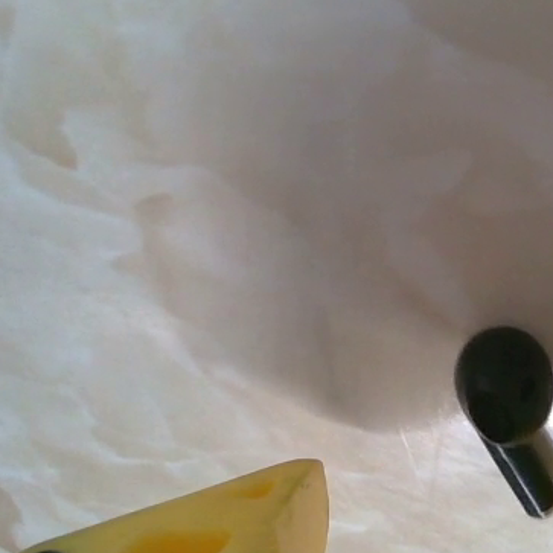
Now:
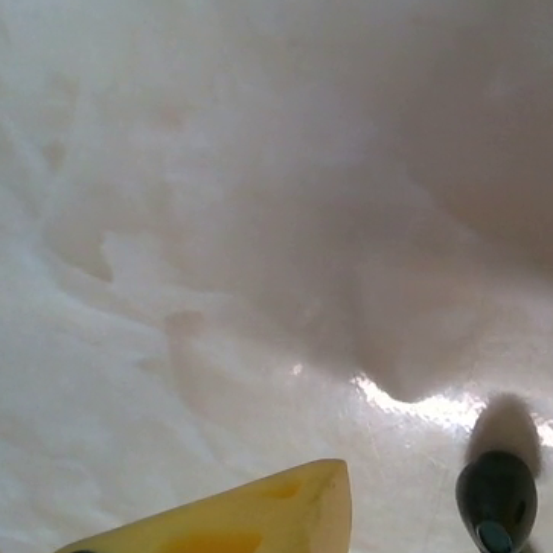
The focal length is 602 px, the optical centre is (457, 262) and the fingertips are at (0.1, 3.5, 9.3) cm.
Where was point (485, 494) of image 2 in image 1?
[488, 373]
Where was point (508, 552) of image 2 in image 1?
[511, 437]
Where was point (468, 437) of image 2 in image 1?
[471, 314]
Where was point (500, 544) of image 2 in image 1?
[500, 427]
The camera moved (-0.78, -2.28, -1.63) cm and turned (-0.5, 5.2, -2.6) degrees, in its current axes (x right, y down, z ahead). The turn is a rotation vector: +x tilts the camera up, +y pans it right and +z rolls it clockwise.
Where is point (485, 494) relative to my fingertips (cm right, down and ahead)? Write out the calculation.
Same point in image 1: (488, 373)
Lens distortion: small
Without the rotation = (488, 373) rotated by (0.5, -5.2, 2.6) degrees = (428, 368)
Shift in y = 368 - 494 = -126 px
Pixels from centre = 368 - 262 = 106 px
Depth = (focal length * move down - pixels from centre * move ahead) / shift = (602 * (-2.28) - 106 * (-1.63)) / (-126) = (-1372.56 - (-172.78)) / (-126) = -1199.78 / (-126) = 9.5 cm
Right of the camera = (x - centre x) * depth / focal length = (485 - 457) * 9.5 / 602 = 0.4 cm
Down from the camera = (y - centre y) * depth / focal length = (494 - 262) * 9.5 / 602 = 3.7 cm
Offset = (right, down, depth) - fingertips = (0.4, 3.7, 9.5) - (0.1, 3.5, 9.3) = (0.3, 0.2, 0.2) cm
Between the fingers? yes
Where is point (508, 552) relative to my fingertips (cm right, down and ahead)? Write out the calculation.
Same point in image 1: (511, 437)
Lens distortion: small
Without the rotation = (511, 437) rotated by (0.5, -5.2, 2.6) degrees = (448, 432)
Shift in y = 432 - 552 = -120 px
Pixels from centre = 432 - 262 = 170 px
Depth = (focal length * move down - pixels from centre * move ahead) / shift = (602 * (-2.28) - 170 * (-1.63)) / (-120) = (-1372.56 - (-277.1)) / (-120) = -1095.46 / (-120) = 9.1 cm
Right of the camera = (x - centre x) * depth / focal length = (508 - 457) * 9.1 / 602 = 0.8 cm
Down from the camera = (y - centre y) * depth / focal length = (552 - 262) * 9.1 / 602 = 4.4 cm
Offset = (right, down, depth) - fingertips = (0.8, 4.4, 9.1) - (0.1, 3.5, 9.3) = (0.7, 0.9, -0.2) cm
Between the fingers? yes
